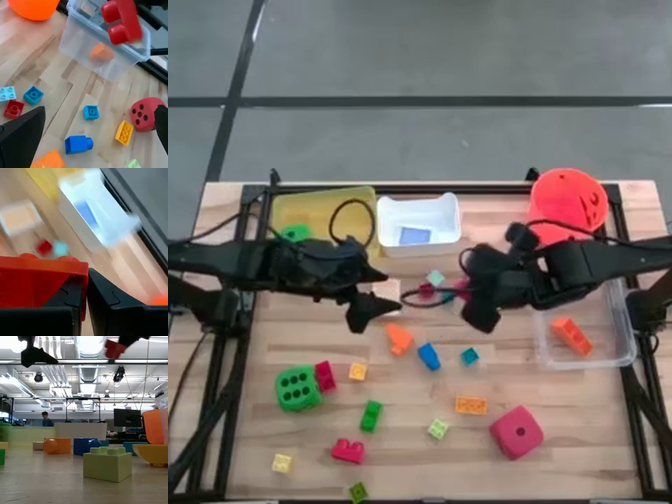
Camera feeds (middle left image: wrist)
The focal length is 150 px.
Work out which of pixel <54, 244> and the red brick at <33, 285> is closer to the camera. red brick at <33, 285>
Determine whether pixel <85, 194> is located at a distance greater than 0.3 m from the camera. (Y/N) Y
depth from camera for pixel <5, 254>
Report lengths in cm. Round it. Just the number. 34
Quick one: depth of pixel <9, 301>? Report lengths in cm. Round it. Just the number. 9
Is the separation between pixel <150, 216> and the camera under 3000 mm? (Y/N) Y
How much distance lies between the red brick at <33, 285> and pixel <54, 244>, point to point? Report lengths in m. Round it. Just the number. 0.28
